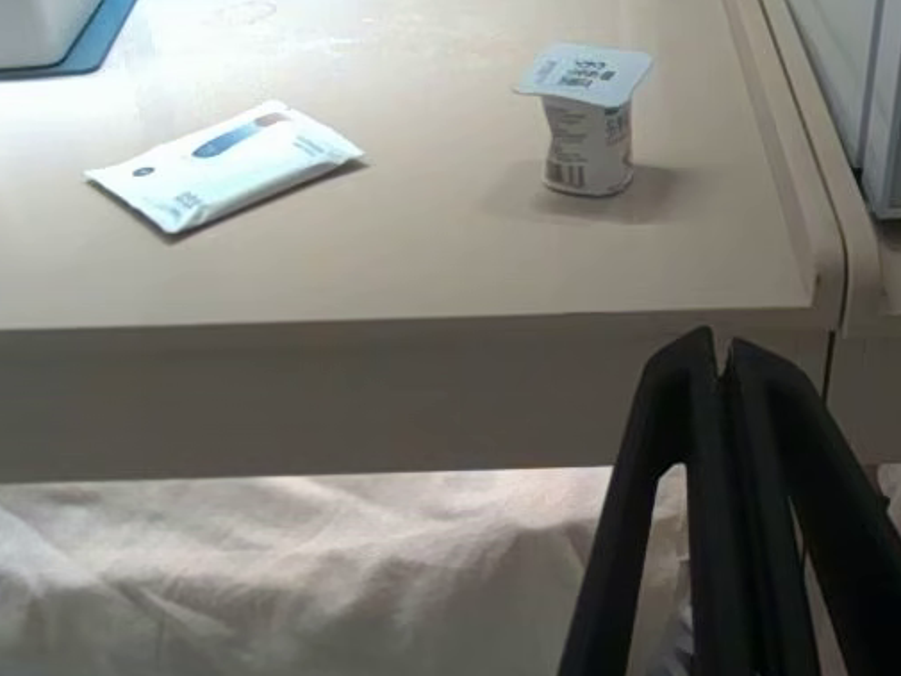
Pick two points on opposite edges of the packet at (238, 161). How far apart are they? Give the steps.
True span: about 12.1 cm
Edge pixels: (128, 205), (328, 127)
Apparent span = sqrt((328 - 128)^2 + (205 - 127)^2) = 215 px
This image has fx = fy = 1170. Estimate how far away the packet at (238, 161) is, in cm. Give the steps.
Distance from the camera = focal length * true span / apparent span = 1170 * 12.1 / 215 = 65.8 cm
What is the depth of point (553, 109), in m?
0.60
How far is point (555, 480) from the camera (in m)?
0.84
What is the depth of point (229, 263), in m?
0.58
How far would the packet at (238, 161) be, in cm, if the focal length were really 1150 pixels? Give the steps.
Distance from the camera = focal length * true span / apparent span = 1150 * 12.1 / 215 = 64.7 cm
